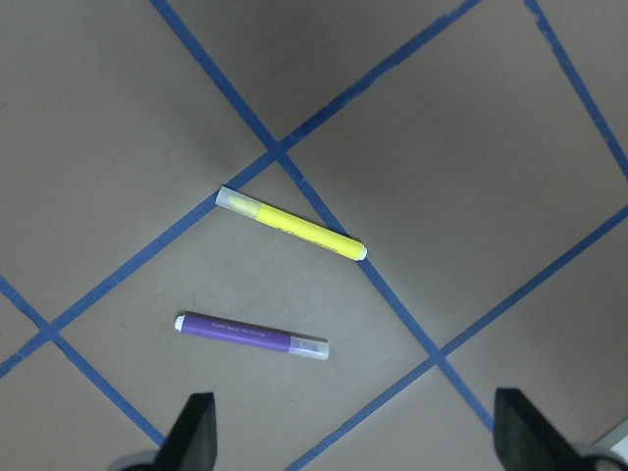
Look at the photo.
> is the camera less than 25 centimetres away from pixel (388, 131)
nope
> If you stretched a string from pixel (364, 88) straight to pixel (300, 23), how long would it be in centimetres? A rough figure will do.
7 centimetres
> Distance of pixel (300, 23) from the lens in centimetres? A rough figure will do.
36 centimetres
> Is pixel (305, 391) less than 20 centimetres away from where the picture was taken?
nope
> Camera distance of pixel (485, 238) in centimetres? A rough figure will do.
41 centimetres
> Please estimate how far pixel (485, 238) lies from pixel (443, 38). In centimetres, please. A rough figure will do.
17 centimetres
> How far is pixel (364, 88) from me, looking through this camera in centimetres? A rough figure will do.
37 centimetres
> Depth to pixel (443, 38), please. In centimetres, please. A rough figure will do.
37 centimetres
